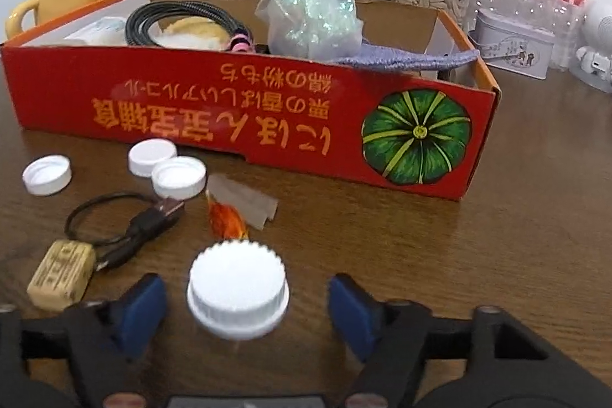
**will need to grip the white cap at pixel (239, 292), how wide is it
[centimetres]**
3.9

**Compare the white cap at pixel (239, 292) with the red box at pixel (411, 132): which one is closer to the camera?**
white cap

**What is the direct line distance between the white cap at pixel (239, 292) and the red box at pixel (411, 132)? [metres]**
0.122

